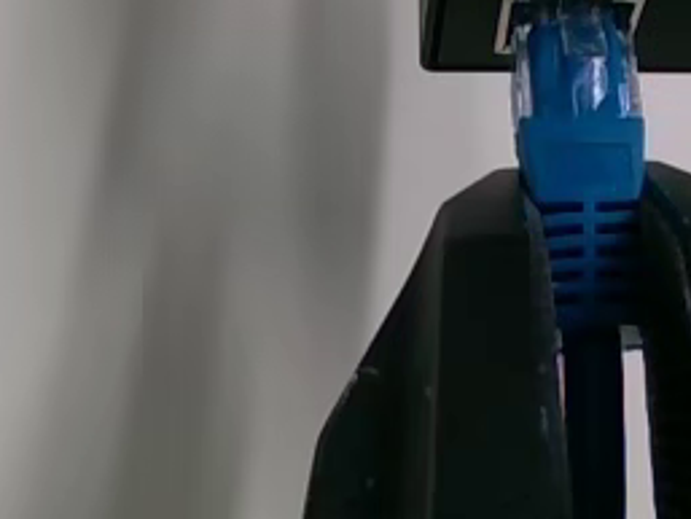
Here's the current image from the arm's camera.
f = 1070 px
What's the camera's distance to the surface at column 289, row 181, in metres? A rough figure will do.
about 0.19 metres
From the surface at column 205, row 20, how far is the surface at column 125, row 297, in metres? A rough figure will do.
about 0.06 metres
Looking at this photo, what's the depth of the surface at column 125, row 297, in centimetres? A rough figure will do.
about 16 centimetres
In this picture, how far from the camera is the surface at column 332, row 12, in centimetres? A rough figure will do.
about 21 centimetres
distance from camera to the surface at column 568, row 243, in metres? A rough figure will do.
about 0.09 metres
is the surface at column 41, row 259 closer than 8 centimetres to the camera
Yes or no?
no
